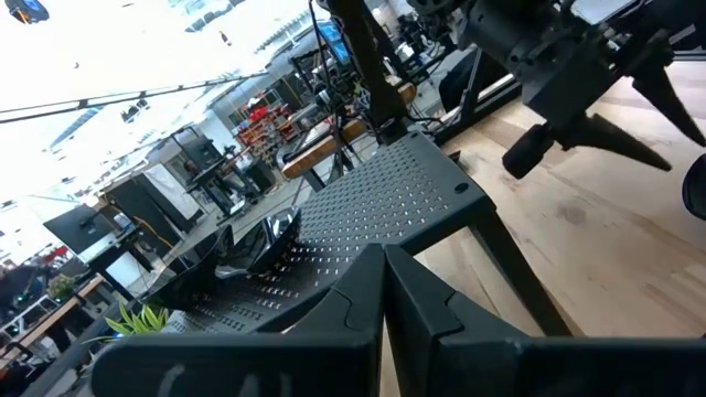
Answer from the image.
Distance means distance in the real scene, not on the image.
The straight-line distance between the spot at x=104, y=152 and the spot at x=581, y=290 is 4.96 m.
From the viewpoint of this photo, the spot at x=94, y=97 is 3.96 m away.
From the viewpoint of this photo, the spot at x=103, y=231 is 3.37 m away.
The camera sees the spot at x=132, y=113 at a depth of 4.21 m.
